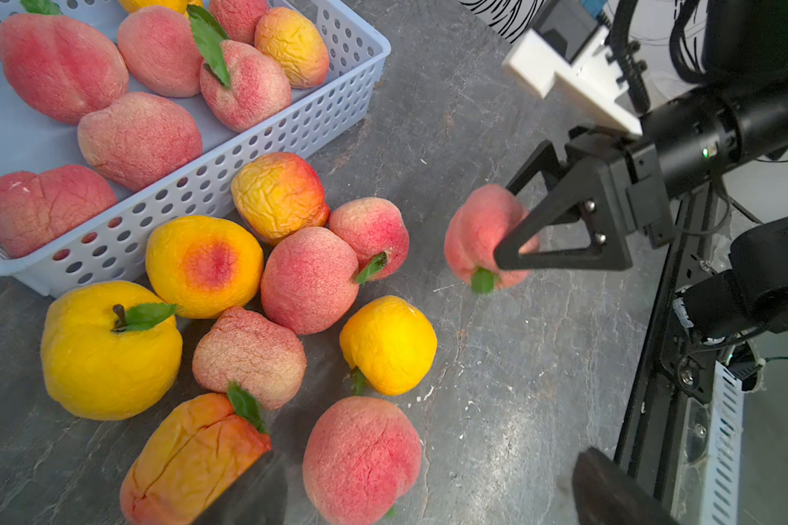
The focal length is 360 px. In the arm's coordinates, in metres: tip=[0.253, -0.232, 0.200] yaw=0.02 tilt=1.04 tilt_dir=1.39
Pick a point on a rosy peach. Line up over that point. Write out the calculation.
Rosy peach: at (361, 462)
Where the gripper would land: (355, 479)
Gap right in the image ≈ 0.002 m
Gap up in the image ≈ 0.008 m
Image right, in the arm's axes = (cos(yaw), sin(yaw)) = (cos(0.02), sin(0.02)) = (1.000, 0.020)
Image up, in the arm's axes = (-sin(yaw), cos(yaw)) = (-0.020, 1.000)
Move = gap right × image right + gap up × image up = 0.002 × (1.000, 0.020) + 0.008 × (-0.020, 1.000) = (0.002, 0.008) m
New position = tip + move = (0.253, -0.232) + (0.002, 0.008) = (0.255, -0.224) m
Length of the move = √(0.002² + 0.008²) = 0.008 m
Already lined up (within 0.02 m)? 0.008 < 0.02, so yes
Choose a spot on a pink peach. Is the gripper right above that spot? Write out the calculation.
Pink peach: at (475, 226)
Where the gripper would land: (355, 479)
Gap right in the image ≈ 0.058 m
Gap up in the image ≈ 0.137 m
Image right, in the arm's axes = (cos(yaw), sin(yaw)) = (cos(0.02), sin(0.02)) = (1.000, 0.020)
Image up, in the arm's axes = (-sin(yaw), cos(yaw)) = (-0.020, 1.000)
Move = gap right × image right + gap up × image up = 0.058 × (1.000, 0.020) + 0.137 × (-0.020, 1.000) = (0.055, 0.138) m
New position = tip + move = (0.253, -0.232) + (0.055, 0.138) = (0.308, -0.094) m
Length of the move = √(0.055² + 0.138²) = 0.149 m
Lined up (within 0.02 m)? 0.149 ≥ 0.02, so no
